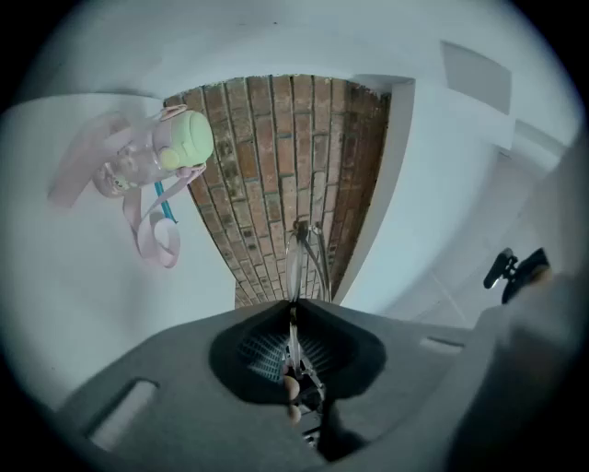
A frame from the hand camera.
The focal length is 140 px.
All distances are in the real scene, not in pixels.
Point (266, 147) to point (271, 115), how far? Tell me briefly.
9.4 cm
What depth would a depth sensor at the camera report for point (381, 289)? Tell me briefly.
Close to 111.6 cm.
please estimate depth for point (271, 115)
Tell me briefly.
Looks like 31.4 cm.
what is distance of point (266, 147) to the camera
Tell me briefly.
36.8 cm, roughly.
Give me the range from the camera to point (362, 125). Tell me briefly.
I'd say 38.4 cm.
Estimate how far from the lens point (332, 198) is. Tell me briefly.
That's 55.2 cm.
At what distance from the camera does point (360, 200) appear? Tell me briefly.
That's 59.4 cm.
